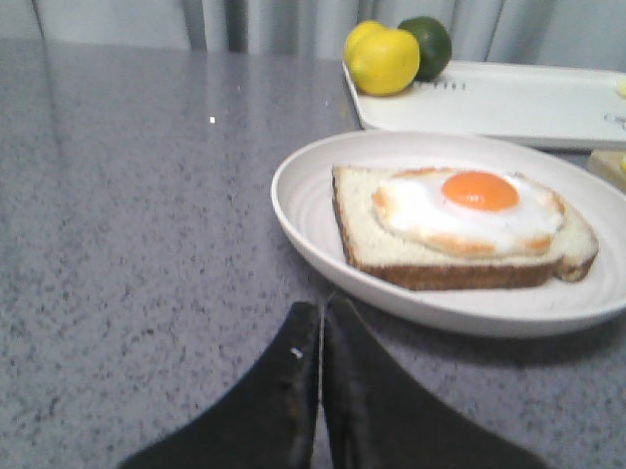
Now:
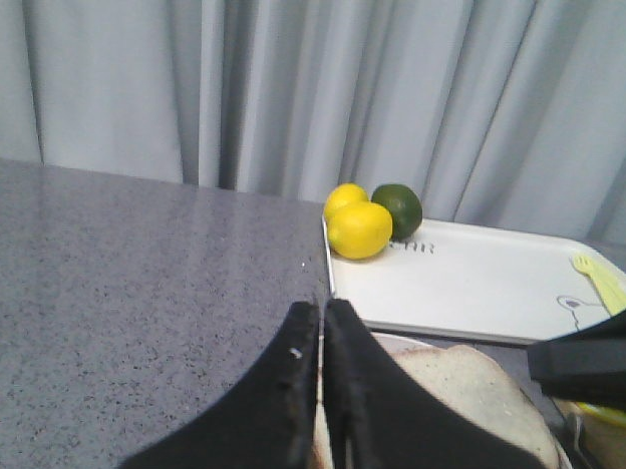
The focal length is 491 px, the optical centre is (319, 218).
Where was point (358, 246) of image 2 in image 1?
[384, 75]
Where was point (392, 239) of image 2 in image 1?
[419, 78]
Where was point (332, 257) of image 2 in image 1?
[358, 95]
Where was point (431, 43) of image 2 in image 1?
out of view
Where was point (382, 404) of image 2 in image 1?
on the gripper
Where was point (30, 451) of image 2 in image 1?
[58, 234]
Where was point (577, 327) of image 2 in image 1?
out of view
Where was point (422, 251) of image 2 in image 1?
[453, 88]
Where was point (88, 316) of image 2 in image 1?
[106, 142]
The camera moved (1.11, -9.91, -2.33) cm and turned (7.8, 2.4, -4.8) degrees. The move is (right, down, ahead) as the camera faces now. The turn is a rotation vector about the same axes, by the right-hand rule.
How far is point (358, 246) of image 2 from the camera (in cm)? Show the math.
In image 1: (384, 75)
Lens distortion: small
Without the rotation = (384, 75) rotated by (-7.8, -2.4, 4.8) degrees = (370, 150)
Parallax in y = 150 - 246 = -96 px
Pixels from centre = 150 - 218 = -68 px
Depth = (focal length · move down - pixels from centre · move ahead) / parallax = (491 · (-9.91) - (-68) · (-2.33)) / (-96) = (-4865.81 - 158.44) / (-96) = -5024.25 / (-96) = 52.3 cm
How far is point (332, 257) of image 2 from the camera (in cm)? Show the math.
In image 1: (358, 95)
Lens distortion: small
Without the rotation = (358, 95) rotated by (-7.8, -2.4, 4.8) degrees = (344, 167)
Parallax in y = 167 - 257 = -90 px
Pixels from centre = 167 - 218 = -51 px
Depth = (focal length · move down - pixels from centre · move ahead) / parallax = (491 · (-9.91) - (-51) · (-2.33)) / (-90) = (-4865.81 - 118.83) / (-90) = -4984.64 / (-90) = 55.4 cm
